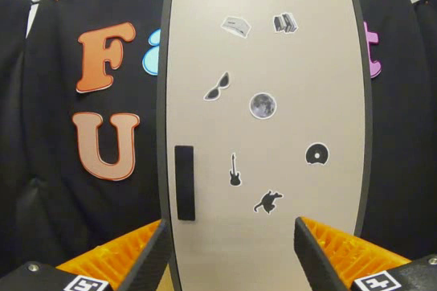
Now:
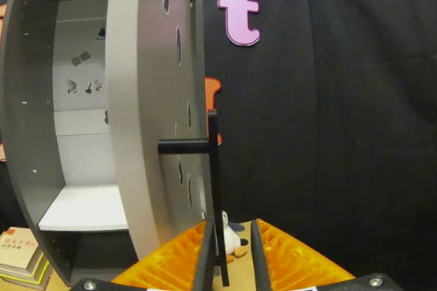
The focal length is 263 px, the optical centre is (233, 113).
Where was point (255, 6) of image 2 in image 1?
[375, 37]
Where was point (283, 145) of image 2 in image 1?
[402, 177]
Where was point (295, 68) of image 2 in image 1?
[415, 100]
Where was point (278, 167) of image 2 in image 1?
[395, 200]
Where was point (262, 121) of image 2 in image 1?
[385, 154]
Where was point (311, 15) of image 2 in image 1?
[425, 45]
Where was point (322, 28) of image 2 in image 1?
out of view
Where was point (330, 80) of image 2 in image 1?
out of view
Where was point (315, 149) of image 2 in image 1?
[429, 182]
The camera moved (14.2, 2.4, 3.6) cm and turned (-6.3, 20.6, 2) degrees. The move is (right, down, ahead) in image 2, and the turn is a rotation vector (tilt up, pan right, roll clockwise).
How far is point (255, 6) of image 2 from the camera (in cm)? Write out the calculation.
Match in image 1: (375, 37)
Lens distortion: too large to triangulate
Depth ≈ 111.3 cm
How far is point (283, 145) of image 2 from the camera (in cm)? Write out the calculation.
Match in image 1: (402, 177)
Lens distortion: too large to triangulate
Depth ≈ 117.4 cm
